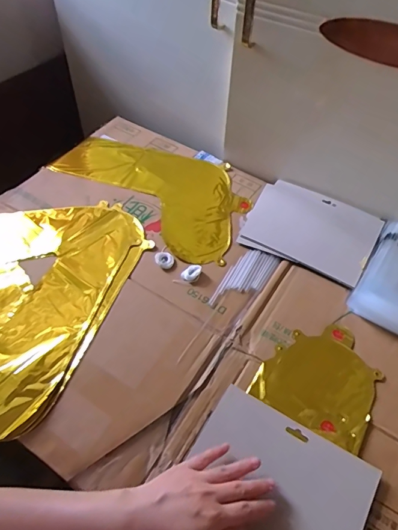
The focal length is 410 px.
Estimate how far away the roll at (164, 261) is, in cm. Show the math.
Edges: (154, 260), (174, 260)
Actual size ≈ 3.1 cm
Apparent size = 174 - 154 = 20 px
Distance from the camera = focal length · actual size / apparent size = 410 · 3.1 / 20 = 63.5 cm
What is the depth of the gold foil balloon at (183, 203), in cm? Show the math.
Edges: (65, 154), (225, 265)
Actual size ≈ 36.2 cm
Apparent size = √((225 - 65)² + (265 - 154)²) = 195 px
Distance from the camera = focal length · actual size / apparent size = 410 · 36.2 / 195 = 76.1 cm
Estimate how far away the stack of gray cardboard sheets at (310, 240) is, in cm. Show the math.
Edges: (251, 209), (369, 256)
Actual size ≈ 21.7 cm
Apparent size = √((369 - 251)² + (256 - 209)²) = 127 px
Distance from the camera = focal length · actual size / apparent size = 410 · 21.7 / 127 = 70.1 cm
